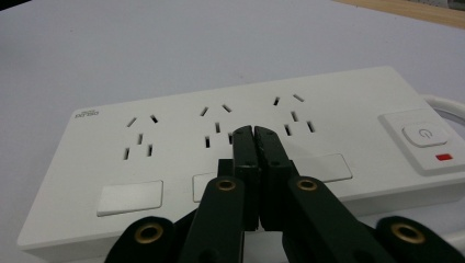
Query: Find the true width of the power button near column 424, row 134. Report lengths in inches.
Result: That'd be about 0.7 inches.
